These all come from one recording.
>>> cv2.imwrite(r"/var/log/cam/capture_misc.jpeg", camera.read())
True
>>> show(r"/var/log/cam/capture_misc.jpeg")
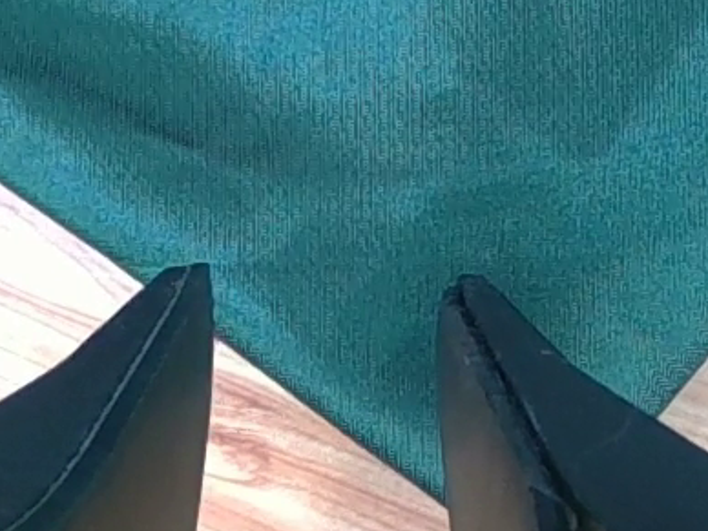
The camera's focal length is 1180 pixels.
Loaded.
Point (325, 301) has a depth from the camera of 7.8 inches.
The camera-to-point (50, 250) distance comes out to 8.2 inches.
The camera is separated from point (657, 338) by 7.6 inches.
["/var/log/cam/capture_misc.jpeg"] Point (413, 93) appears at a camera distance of 7.5 inches.
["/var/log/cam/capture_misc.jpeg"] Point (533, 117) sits 7.4 inches from the camera.
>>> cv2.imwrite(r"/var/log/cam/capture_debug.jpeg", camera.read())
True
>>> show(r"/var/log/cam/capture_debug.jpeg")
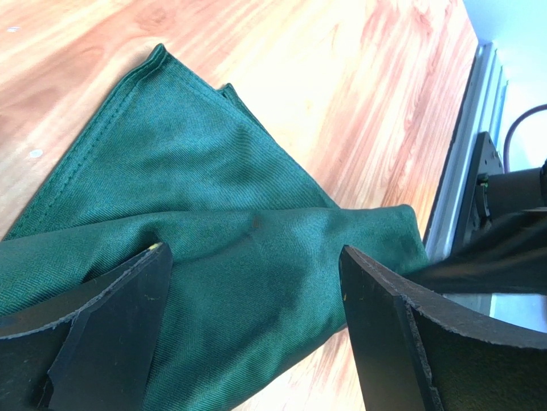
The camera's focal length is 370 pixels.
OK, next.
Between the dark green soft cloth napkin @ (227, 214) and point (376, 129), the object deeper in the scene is point (376, 129).
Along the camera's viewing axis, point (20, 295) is 4.5 inches out.
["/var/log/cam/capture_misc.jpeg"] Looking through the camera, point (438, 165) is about 7.6 inches away.
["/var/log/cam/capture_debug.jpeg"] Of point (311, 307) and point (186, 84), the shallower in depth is point (186, 84).
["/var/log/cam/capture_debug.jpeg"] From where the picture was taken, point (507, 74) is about 24.1 inches away.
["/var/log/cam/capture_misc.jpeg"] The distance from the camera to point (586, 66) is 7.3 inches.
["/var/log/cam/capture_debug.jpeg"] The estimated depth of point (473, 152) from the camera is 17.7 inches.
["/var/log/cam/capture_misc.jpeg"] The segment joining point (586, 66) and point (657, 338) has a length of 1.8 inches.
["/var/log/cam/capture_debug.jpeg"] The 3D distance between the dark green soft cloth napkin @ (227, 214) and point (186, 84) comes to 2.6 inches.
